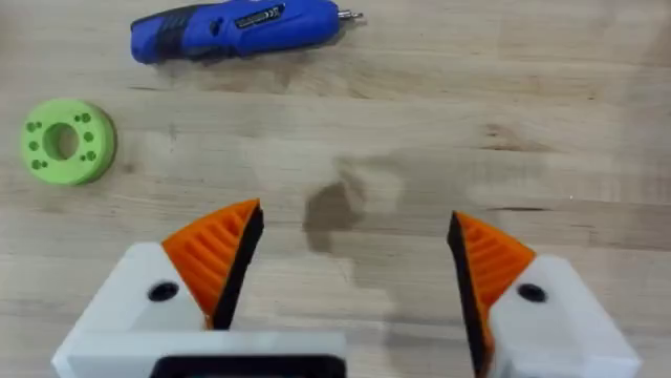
- I need the actual distance from the screwdriver seen at (236,30) to the spot at pixel (274,32), not the on-screen one.
- Approx. 35 mm.
- How far are the spot at pixel (514,64) and the spot at pixel (406,56) from each other?
- Approx. 109 mm.
- So how far away from us is the screwdriver seen at (236,30) in this picture?
- Approx. 360 mm.
- What's the distance to the spot at pixel (406,56) from the camera position?
- Approx. 394 mm.
- How far into the scene is the spot at pixel (249,170), counting from the camera?
- Approx. 399 mm.
- Guess how far the spot at pixel (297,270) is from the lens.
- Approx. 395 mm.
